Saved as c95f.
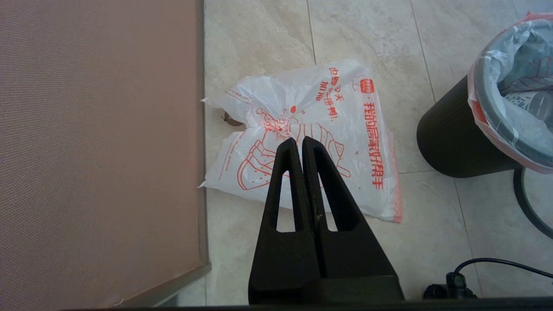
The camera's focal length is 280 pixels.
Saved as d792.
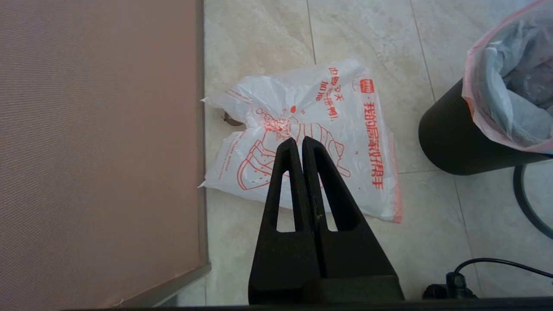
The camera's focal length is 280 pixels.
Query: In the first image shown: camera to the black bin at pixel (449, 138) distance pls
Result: 58.8 centimetres.
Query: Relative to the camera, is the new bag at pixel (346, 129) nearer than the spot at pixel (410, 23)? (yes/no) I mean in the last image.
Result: Yes.
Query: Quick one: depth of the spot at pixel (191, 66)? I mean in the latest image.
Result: 66.8 centimetres.
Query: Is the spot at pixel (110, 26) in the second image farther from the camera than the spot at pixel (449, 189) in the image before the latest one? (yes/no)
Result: No.
